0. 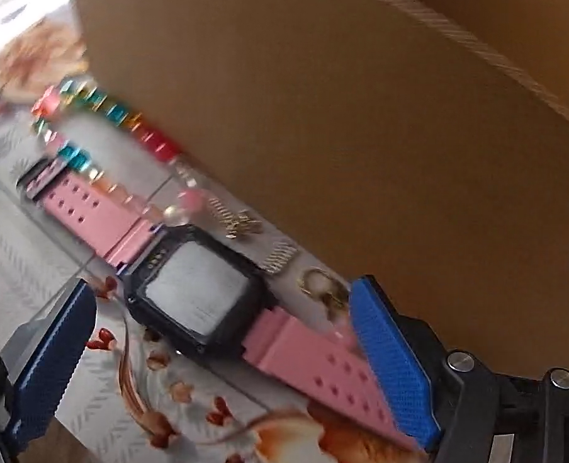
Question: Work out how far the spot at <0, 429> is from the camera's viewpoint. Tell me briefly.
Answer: About 1.8 inches.

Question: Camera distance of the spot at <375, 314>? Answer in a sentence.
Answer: It's 4.0 inches away.

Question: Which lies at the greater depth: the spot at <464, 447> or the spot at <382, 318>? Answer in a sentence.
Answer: The spot at <382, 318> lies farther out.

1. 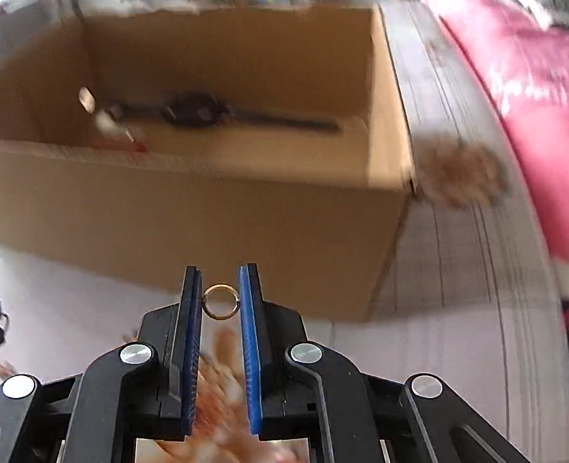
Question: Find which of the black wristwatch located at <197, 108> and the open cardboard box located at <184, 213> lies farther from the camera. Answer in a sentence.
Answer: The black wristwatch is deeper.

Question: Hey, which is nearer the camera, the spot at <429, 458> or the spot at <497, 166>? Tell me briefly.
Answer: The spot at <429, 458>, by the look of it.

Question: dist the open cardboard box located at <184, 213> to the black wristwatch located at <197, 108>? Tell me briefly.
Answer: roughly 8.1 inches

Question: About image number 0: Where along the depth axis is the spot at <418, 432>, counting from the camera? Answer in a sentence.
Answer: It's roughly 2.9 inches from the lens.

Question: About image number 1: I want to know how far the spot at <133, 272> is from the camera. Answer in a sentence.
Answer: The depth is 8.4 inches.

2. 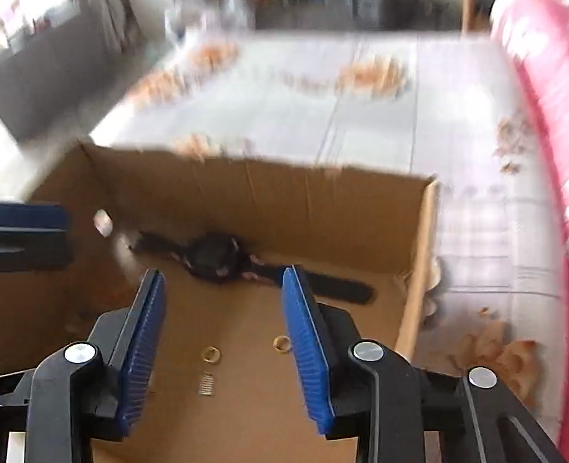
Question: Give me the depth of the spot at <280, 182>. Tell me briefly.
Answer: Around 9.9 inches.

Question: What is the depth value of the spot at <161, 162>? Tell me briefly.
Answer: About 10.6 inches from the camera.

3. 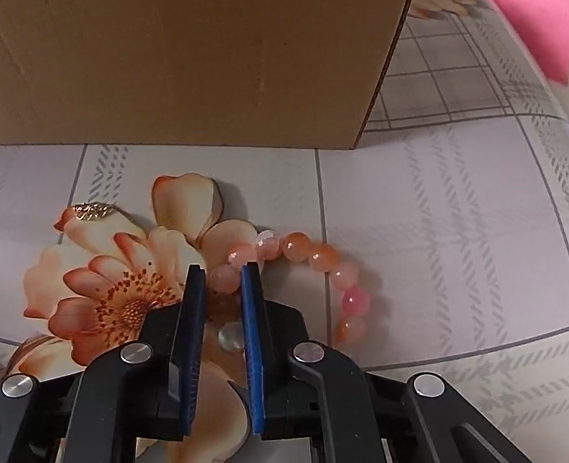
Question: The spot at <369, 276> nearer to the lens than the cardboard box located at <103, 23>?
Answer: No.

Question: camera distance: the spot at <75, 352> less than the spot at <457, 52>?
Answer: Yes.

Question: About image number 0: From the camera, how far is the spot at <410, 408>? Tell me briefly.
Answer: Maybe 3.1 inches.

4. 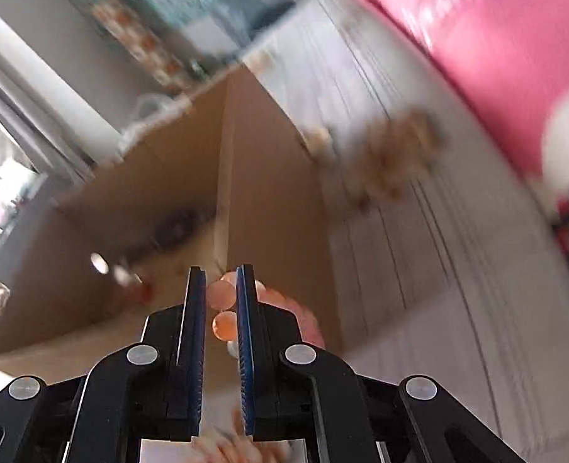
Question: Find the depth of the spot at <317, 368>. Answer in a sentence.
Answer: The spot at <317, 368> sits about 3.2 inches away.

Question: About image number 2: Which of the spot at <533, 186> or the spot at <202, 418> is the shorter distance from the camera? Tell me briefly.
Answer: The spot at <202, 418>, by the look of it.

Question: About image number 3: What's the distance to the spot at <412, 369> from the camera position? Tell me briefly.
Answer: 4.8 inches from the camera.

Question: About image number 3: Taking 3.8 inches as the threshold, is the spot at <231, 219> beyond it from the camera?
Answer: Yes.

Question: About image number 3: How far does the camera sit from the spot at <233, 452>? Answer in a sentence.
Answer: That's 4.2 inches.

